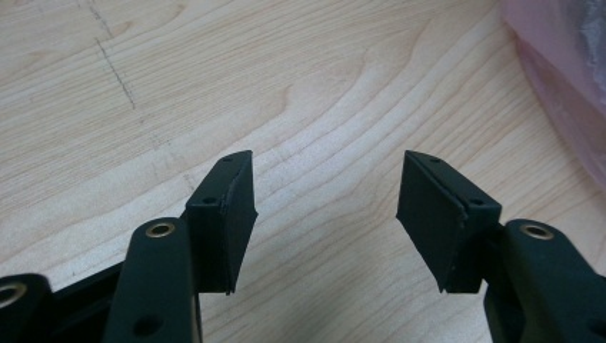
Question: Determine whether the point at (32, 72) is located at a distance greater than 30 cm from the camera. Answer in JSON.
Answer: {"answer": false}

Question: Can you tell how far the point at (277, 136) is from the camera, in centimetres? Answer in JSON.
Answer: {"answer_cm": 14.6}

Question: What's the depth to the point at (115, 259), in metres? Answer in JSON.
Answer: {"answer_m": 0.116}

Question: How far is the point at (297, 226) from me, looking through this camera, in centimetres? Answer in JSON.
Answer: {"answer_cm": 12.5}

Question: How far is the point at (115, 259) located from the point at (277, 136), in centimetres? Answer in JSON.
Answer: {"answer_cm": 8.3}

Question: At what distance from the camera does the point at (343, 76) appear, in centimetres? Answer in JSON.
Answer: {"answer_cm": 16.7}

